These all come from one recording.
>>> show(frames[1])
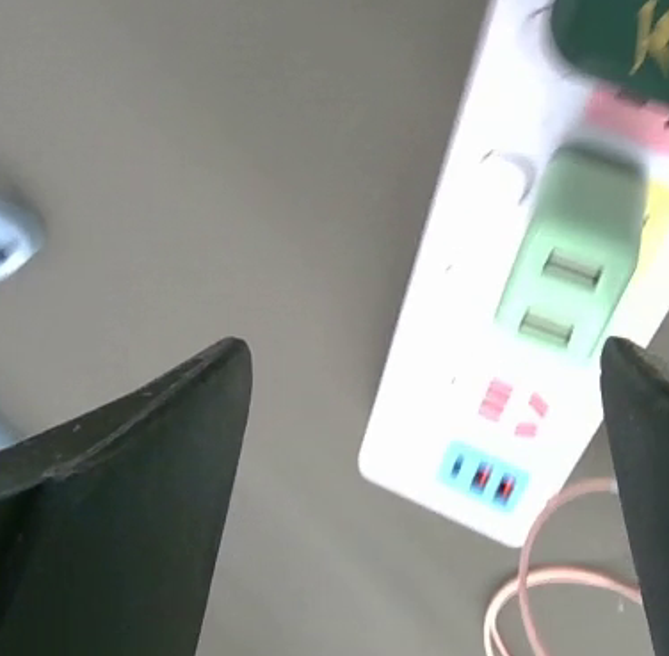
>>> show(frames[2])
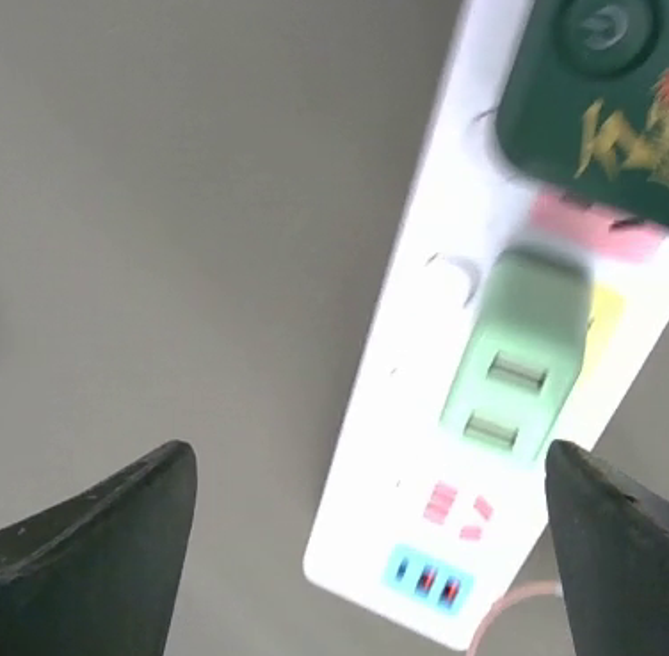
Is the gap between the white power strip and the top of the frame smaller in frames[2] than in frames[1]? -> No
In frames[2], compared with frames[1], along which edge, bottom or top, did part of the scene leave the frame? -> Bottom
